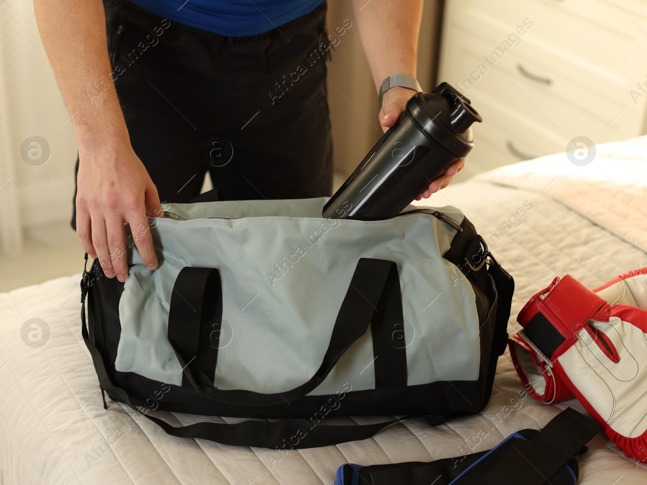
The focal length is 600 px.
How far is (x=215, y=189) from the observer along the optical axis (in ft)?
3.30

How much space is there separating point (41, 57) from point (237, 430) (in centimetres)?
166

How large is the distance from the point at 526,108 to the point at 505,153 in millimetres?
217

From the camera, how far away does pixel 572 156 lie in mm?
1500

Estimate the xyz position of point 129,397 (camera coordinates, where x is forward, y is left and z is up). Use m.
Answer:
(0.82, 0.27, -0.21)

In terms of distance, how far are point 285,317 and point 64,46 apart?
0.47m

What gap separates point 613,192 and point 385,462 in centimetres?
89

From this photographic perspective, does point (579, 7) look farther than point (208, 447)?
Yes

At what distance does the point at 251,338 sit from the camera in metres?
0.82

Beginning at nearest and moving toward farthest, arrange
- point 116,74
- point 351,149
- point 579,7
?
point 116,74
point 579,7
point 351,149

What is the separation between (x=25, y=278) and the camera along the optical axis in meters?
2.01

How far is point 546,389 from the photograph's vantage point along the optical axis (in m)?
0.90

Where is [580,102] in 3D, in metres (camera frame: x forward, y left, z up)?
(2.09, -0.88, 0.48)

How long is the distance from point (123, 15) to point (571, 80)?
64.2 inches

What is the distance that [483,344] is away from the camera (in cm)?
86

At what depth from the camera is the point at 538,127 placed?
7.44 ft

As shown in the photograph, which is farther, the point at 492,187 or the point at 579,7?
the point at 579,7

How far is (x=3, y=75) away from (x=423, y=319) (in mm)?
1701

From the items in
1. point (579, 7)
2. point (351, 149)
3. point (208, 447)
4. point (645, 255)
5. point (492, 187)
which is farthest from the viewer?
point (351, 149)

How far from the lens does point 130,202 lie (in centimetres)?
78

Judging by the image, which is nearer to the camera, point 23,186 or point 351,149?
point 23,186

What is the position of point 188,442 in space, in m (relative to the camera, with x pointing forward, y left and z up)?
(0.80, 0.18, -0.27)

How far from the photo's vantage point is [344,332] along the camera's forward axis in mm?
784
